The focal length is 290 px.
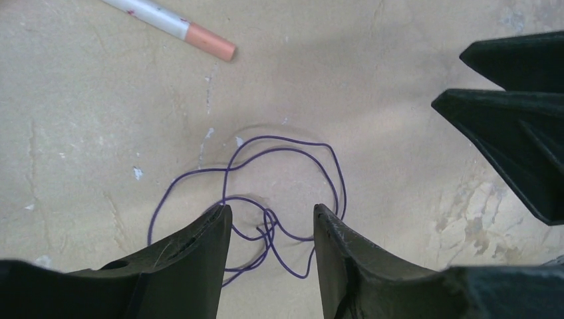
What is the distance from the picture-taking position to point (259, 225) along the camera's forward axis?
0.736 ft

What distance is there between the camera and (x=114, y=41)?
174 mm

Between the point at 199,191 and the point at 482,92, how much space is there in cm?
17.9

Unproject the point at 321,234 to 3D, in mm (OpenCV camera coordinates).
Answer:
(14, 29, 113)

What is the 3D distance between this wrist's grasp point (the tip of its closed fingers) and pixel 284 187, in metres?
0.077

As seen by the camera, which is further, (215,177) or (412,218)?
(412,218)

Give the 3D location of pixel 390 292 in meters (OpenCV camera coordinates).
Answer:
(0.016, 0.020, 0.044)

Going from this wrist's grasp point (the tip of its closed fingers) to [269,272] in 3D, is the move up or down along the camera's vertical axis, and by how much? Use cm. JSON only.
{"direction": "down", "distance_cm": 6.5}

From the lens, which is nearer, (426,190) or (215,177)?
(215,177)

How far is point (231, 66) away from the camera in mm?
197

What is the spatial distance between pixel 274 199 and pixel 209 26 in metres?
0.131

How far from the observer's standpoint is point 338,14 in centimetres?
21.4

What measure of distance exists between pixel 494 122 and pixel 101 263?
0.248 m

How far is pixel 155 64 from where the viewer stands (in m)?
0.183

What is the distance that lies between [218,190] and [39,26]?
142mm

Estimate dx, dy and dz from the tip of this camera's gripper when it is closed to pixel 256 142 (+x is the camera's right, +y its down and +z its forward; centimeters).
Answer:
(-1.4, -3.9, 6.4)

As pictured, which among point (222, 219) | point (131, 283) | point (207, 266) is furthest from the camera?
point (222, 219)

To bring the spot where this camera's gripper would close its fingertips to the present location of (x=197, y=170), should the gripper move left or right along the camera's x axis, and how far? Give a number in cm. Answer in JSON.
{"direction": "left", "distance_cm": 5.1}

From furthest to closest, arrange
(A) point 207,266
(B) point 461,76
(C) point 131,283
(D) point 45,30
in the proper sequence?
(B) point 461,76, (D) point 45,30, (A) point 207,266, (C) point 131,283

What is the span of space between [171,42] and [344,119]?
5.37 inches

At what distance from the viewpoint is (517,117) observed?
0.406 ft

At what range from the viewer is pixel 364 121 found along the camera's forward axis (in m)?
0.237

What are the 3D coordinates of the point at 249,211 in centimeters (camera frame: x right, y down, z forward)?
(-2.9, 3.7, 21.9)

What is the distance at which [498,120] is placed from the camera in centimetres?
13.0

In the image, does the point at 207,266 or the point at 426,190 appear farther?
the point at 426,190

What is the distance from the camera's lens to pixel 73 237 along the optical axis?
185mm

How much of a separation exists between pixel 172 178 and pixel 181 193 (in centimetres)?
1.3
